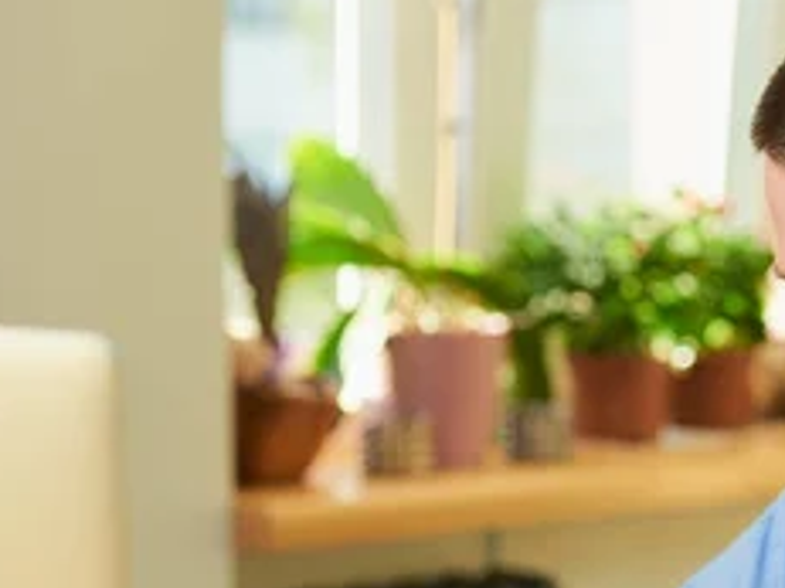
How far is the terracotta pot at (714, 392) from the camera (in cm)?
386.3
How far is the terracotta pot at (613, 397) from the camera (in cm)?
369.3
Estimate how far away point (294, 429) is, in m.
3.180
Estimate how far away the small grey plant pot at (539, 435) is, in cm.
355.5
